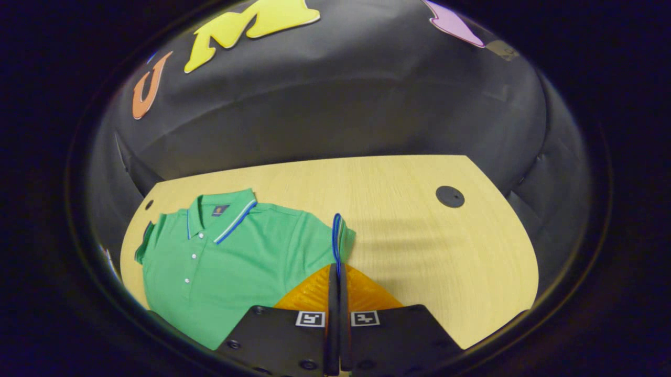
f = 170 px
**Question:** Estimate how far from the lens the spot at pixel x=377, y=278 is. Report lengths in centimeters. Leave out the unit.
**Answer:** 15.9

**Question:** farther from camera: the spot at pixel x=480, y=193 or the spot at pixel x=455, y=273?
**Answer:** spot at pixel x=480, y=193

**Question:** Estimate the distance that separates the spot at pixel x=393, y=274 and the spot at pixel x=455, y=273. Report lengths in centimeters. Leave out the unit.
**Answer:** 8.2

